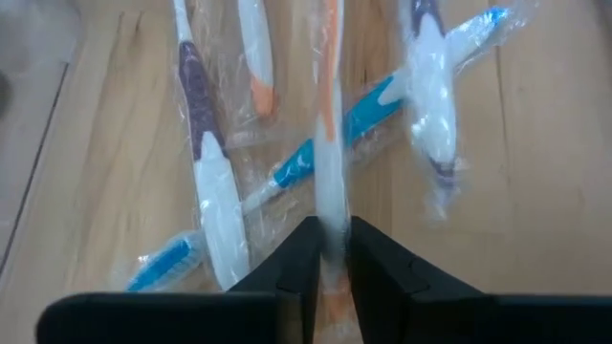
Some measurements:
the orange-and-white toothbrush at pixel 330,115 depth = 11.7 cm
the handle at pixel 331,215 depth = 10.4 cm
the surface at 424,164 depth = 11.9 cm
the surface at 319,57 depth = 13.2 cm
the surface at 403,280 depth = 6.2 cm
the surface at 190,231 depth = 11.7 cm
